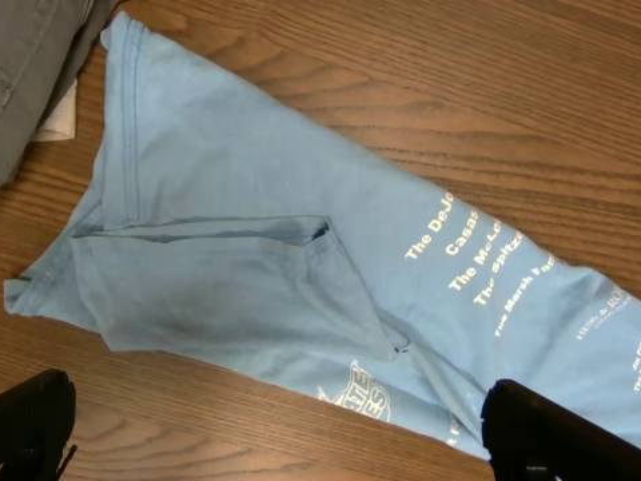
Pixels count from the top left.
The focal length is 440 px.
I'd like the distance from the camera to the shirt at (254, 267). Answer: 29.8 cm
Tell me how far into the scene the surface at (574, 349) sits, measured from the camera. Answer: 34.3 cm
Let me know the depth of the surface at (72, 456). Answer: 29.9 cm
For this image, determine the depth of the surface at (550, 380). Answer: 34.4 cm
